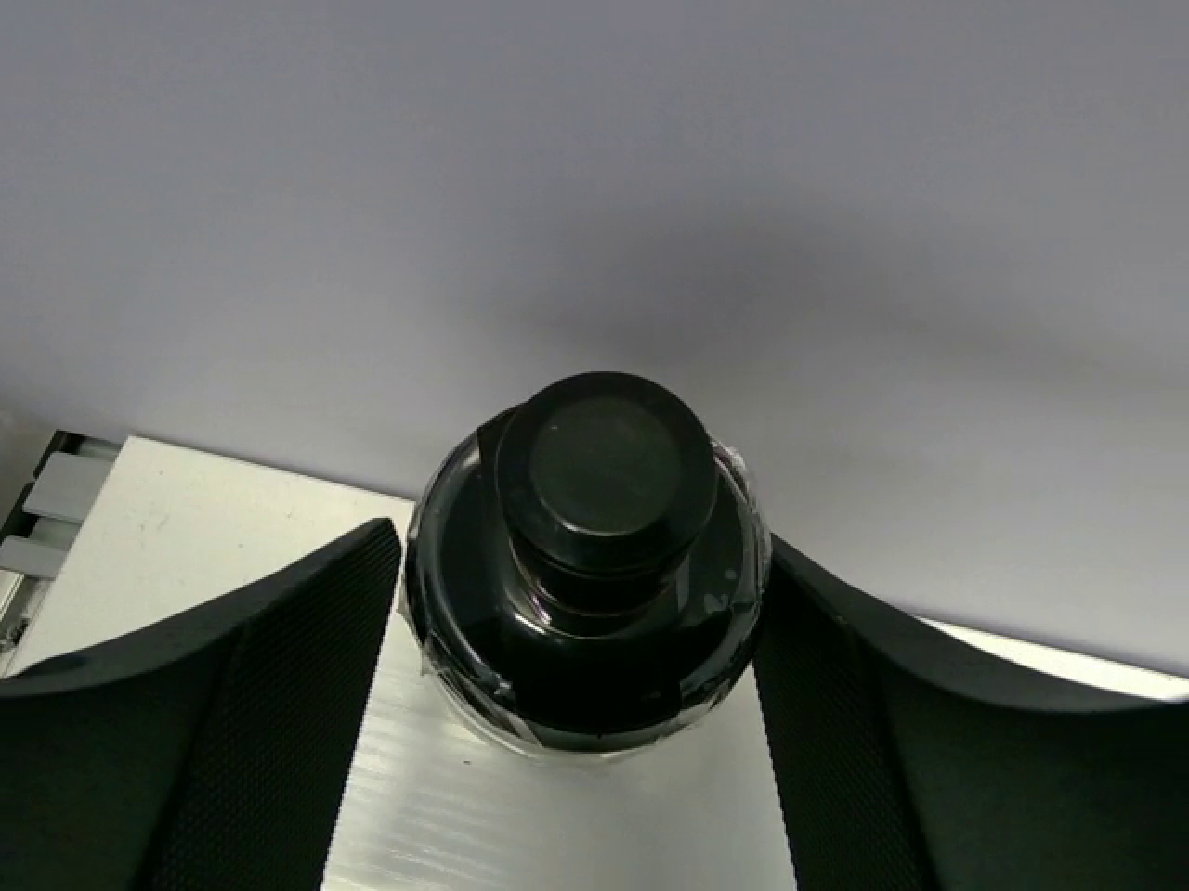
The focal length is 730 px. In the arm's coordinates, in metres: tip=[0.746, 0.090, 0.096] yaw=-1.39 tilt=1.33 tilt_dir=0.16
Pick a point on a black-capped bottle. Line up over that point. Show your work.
Black-capped bottle: pixel (614, 464)
Where the gripper would land: (555, 609)
Gap right in the picture ≈ 0.004 m
Gap up in the picture ≈ -0.017 m (measured in the arm's xy plane; from this camera angle, the point appears above the landing spot)
Picture right, in the arm's axes = (cos(yaw), sin(yaw)) = (cos(-1.39), sin(-1.39)) = (0.180, -0.984)
Picture up, in the arm's axes = (-sin(yaw), cos(yaw)) = (0.984, 0.180)
Move = gap right × picture right + gap up × picture up = 0.004 × (0.180, -0.984) + (-0.017) × (0.984, 0.180) = (-0.016, -0.007) m
New position = tip + move = (0.746, 0.090) + (-0.016, -0.007) = (0.730, 0.083) m
Length of the move = √((-0.016)² + (-0.007)²) = 0.017 m
Lined up before the move (within 0.02 m)? 0.017 < 0.02, so yes
